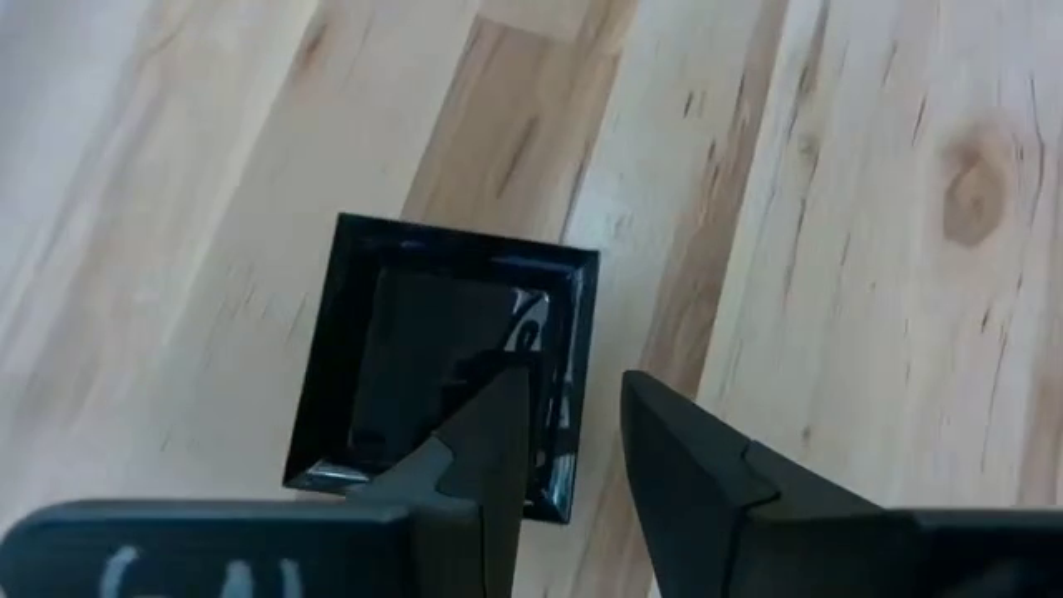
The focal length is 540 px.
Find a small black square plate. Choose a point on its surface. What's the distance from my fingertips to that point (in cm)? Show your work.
Where the fingertips would meet: at (585, 398), depth ≈ 11.0 cm
Small black square plate: at (452, 304), depth ≈ 12.8 cm
Forward = object depth − fingertip depth = 12.8 − 11.0 = 1.8 cm
Right of the fingertips ≈ -3.0 cm
Down from the fingertips ≈ -1.9 cm
Straight-line distance = √(forward² + right² + down²) = √(1.8² + (-3.0)² + (-1.9)²) = 4.0 cm
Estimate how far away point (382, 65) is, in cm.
14.7
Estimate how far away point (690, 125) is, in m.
0.15
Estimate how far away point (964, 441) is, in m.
0.14
